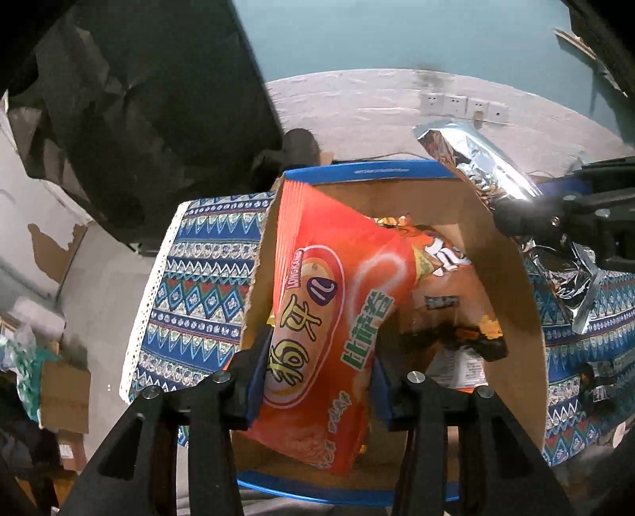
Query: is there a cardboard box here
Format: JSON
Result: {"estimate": true}
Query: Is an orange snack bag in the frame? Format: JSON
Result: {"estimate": true}
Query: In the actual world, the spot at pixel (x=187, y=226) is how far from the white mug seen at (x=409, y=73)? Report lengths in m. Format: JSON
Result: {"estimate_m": null}
